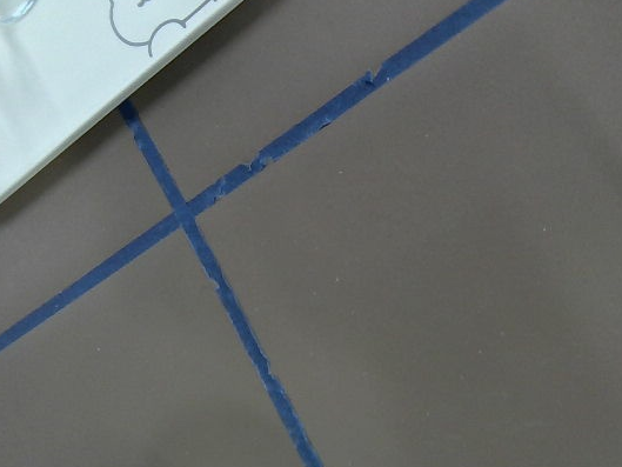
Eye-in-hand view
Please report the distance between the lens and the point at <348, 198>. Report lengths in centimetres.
28.5 centimetres
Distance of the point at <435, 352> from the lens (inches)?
10.7 inches
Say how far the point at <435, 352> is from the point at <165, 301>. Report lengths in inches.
6.3 inches
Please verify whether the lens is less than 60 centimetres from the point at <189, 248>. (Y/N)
Y
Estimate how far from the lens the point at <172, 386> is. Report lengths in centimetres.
32.6 centimetres
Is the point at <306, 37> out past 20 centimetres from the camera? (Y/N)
Y
